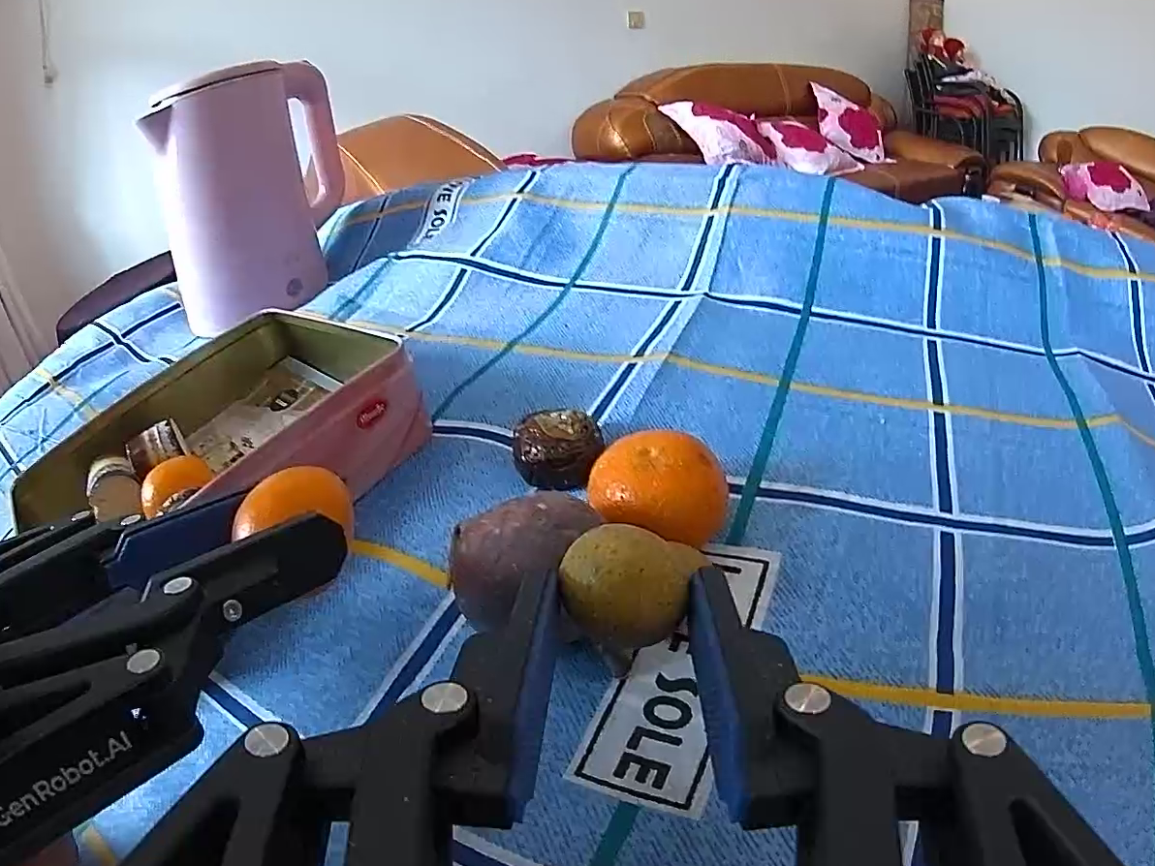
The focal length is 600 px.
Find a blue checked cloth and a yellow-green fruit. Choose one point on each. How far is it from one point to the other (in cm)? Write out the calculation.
Blue checked cloth: pixel (903, 442), depth ≈ 23.7 cm
Yellow-green fruit: pixel (627, 582), depth ≈ 11.1 cm
Difference across the image ≈ 12.4 cm
Depth difference = 23.7 - 11.1 = 12.6 cm
Straight-line distance = sqrt(difference across the image^2 + depth difference^2) = sqrt(12.4^2 + 12.6^2) = 17.7 cm
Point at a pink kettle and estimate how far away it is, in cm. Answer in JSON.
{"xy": [244, 200], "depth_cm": 36.8}
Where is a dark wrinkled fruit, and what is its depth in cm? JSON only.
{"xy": [559, 448], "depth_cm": 22.7}
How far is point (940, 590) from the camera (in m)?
0.172
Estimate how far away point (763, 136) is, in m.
2.205
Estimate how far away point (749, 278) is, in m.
0.358
